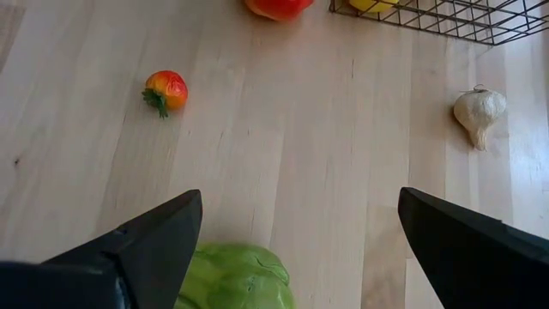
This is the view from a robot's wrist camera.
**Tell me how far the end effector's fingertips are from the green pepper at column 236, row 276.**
10.9 cm

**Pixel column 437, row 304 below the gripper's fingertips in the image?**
yes

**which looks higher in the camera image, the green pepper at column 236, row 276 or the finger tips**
the finger tips

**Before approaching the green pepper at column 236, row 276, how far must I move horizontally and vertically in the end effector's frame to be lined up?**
left 3.6 cm; down 8.8 cm

